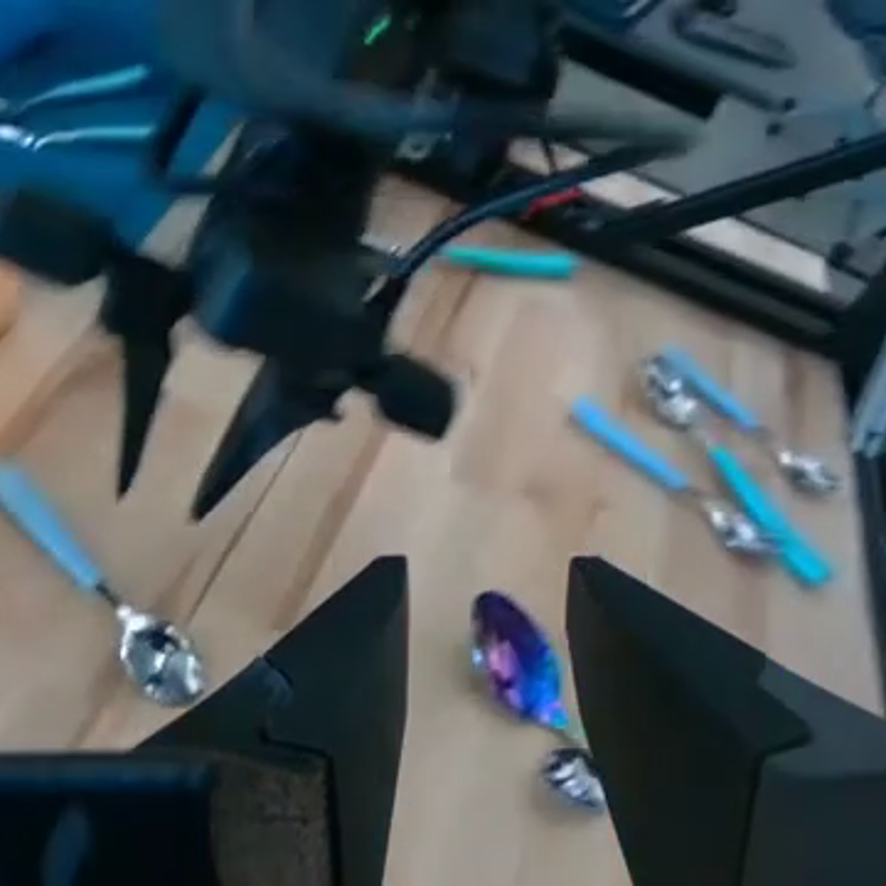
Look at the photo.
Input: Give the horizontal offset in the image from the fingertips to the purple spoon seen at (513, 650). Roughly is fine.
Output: right 3 cm
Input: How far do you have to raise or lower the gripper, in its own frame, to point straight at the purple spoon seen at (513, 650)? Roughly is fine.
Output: down 16 cm
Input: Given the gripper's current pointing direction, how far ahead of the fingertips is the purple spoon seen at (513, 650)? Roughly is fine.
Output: 23 cm
